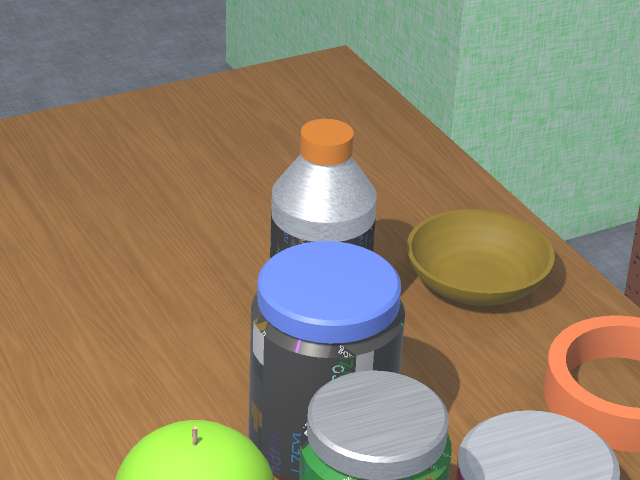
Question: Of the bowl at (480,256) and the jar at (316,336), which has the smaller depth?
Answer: jar

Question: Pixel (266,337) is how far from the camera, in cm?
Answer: 87.4

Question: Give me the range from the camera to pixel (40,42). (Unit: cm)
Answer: 316.4

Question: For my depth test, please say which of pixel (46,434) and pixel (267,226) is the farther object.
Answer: pixel (267,226)

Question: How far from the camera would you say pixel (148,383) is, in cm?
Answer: 98.6

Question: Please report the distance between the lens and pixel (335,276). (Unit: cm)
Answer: 88.6

